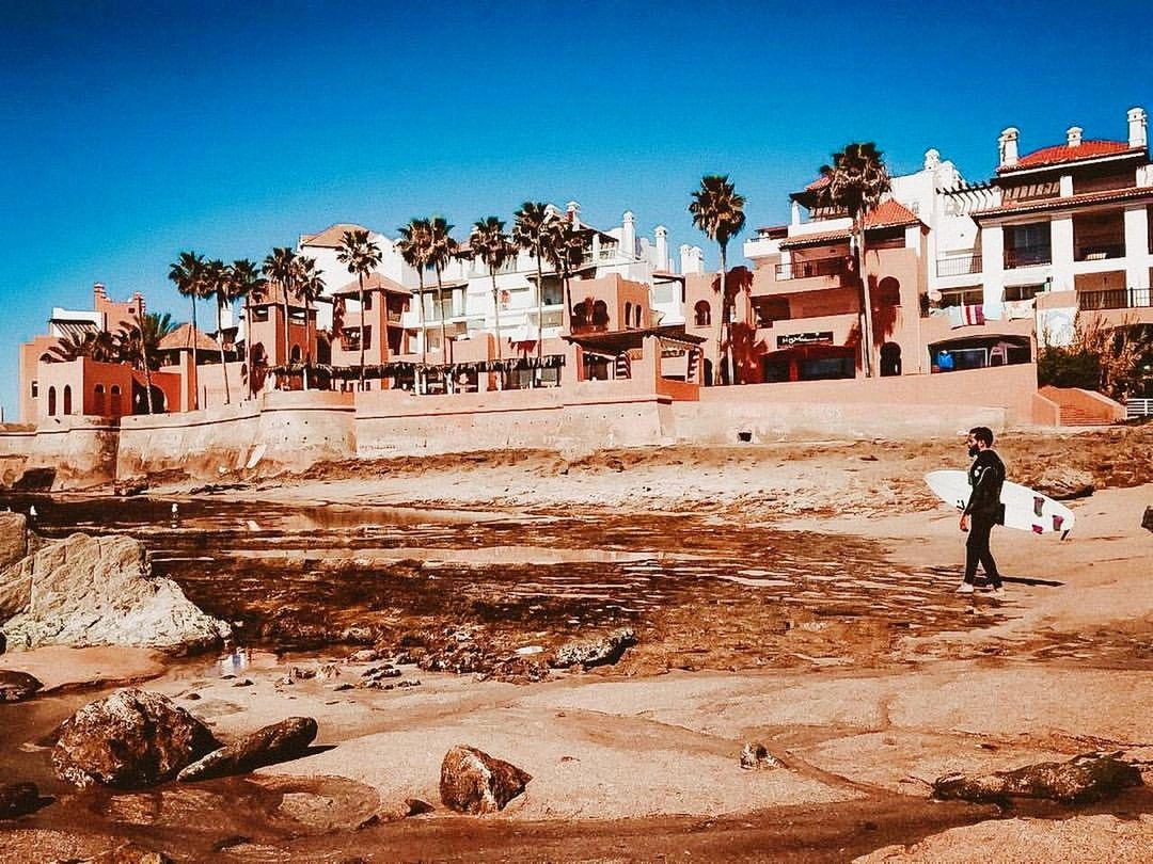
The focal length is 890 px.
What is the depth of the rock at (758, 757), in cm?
477.7
